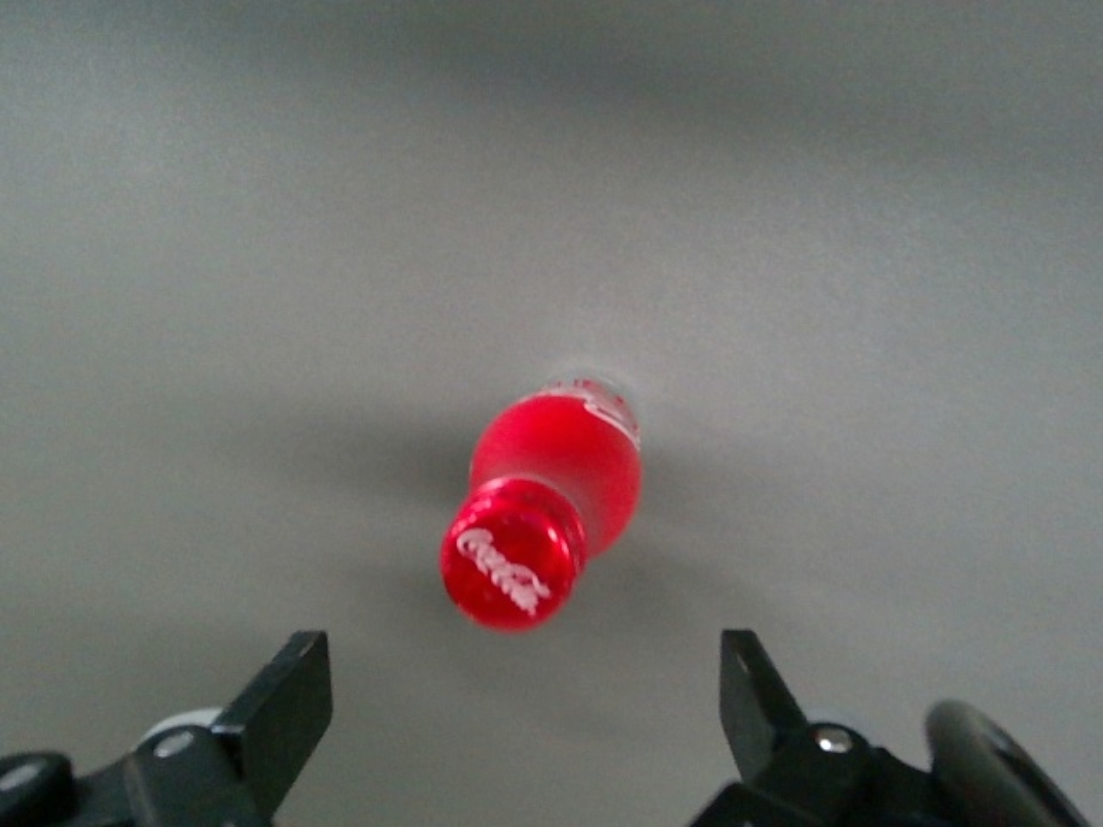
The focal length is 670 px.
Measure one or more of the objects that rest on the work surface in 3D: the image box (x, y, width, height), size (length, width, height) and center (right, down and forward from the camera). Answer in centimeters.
red bottle: [441, 379, 200, 252]; [4.0, 3.9, 18.2]; [0.7, 1.0, 20.8] cm

